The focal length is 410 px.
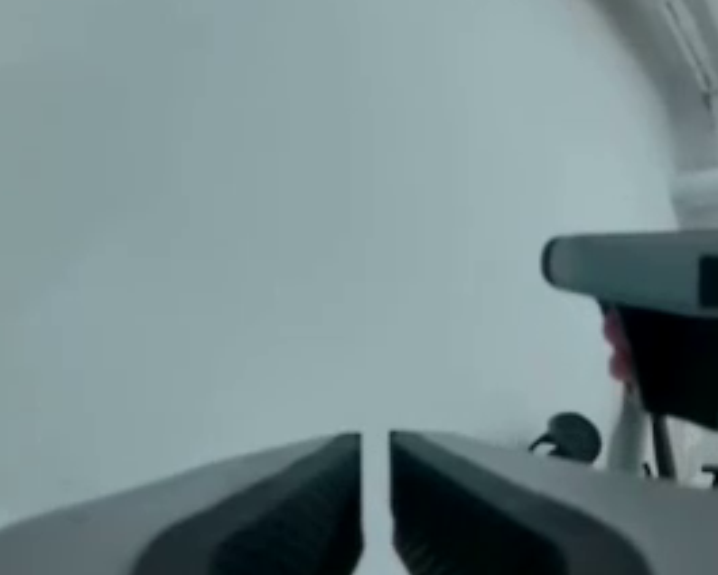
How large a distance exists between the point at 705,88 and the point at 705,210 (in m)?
0.897

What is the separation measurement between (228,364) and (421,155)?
0.555m

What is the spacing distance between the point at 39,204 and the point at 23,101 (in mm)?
131

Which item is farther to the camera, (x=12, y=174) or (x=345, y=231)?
(x=345, y=231)

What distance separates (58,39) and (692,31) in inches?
115.16

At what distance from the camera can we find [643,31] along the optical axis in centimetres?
204.8

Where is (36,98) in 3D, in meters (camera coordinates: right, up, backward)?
(-0.398, 0.221, -0.390)

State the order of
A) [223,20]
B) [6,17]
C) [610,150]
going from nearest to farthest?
[6,17], [223,20], [610,150]

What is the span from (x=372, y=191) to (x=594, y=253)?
0.609 meters

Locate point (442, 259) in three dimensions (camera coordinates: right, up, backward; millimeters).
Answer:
(176, 58, -842)

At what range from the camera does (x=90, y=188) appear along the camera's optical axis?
446 mm

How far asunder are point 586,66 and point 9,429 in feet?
6.536

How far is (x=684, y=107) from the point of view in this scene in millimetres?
2356

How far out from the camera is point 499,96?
1008 mm

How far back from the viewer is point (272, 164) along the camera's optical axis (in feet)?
2.005

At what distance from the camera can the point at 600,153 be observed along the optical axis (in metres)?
1.388

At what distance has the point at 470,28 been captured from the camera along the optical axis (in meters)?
0.952

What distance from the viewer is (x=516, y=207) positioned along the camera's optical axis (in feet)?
3.342

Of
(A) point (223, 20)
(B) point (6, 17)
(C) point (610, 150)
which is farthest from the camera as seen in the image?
(C) point (610, 150)

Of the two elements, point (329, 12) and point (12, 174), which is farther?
point (329, 12)

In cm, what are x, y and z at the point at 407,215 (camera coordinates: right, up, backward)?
(9.6, 13.9, -78.3)

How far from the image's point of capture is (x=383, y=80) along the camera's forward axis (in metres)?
0.758

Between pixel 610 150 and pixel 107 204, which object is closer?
pixel 107 204
